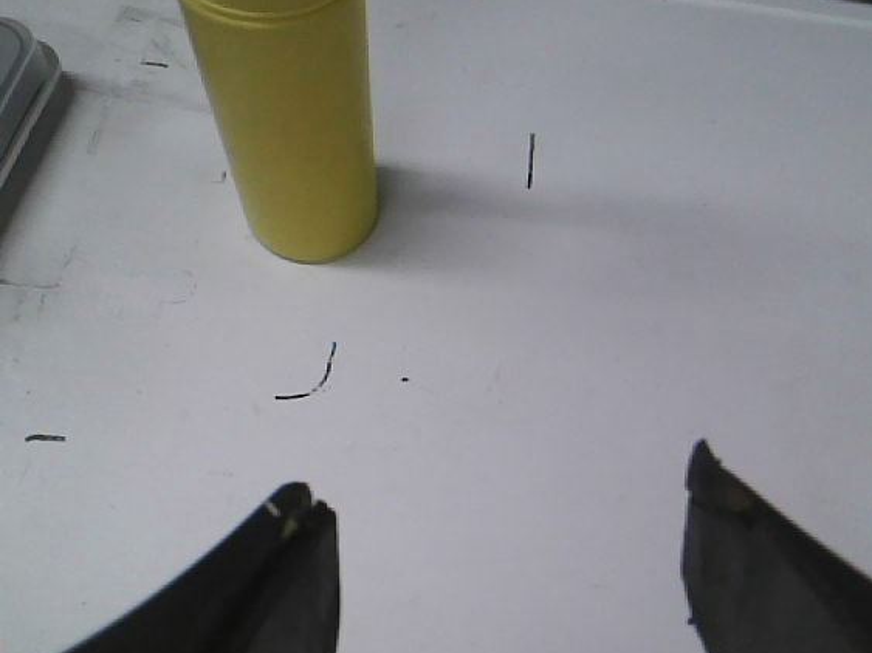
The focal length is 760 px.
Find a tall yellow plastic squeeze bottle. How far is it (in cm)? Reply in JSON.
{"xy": [281, 36], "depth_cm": 25.0}
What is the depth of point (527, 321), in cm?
36.3
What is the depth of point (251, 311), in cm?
35.1
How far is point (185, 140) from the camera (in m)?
0.394
